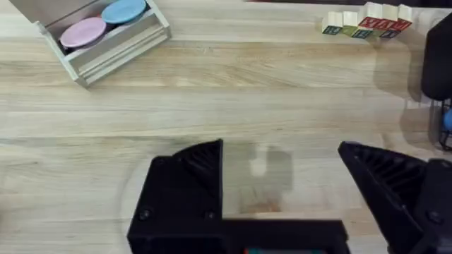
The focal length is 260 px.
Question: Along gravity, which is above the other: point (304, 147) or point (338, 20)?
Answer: It's point (338, 20).

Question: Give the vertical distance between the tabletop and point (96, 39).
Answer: It's 4.3 centimetres up.

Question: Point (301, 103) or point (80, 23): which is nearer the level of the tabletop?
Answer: Point (301, 103) is lower.

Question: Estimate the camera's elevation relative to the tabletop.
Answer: It's 45.8 centimetres up.

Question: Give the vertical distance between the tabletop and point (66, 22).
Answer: Its height is 3.3 centimetres.

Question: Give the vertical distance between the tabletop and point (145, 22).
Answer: Its height is 3.2 centimetres.

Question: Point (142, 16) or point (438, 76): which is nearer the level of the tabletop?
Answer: Point (142, 16) is lower.

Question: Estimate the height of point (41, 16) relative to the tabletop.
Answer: It's 6.4 centimetres up.

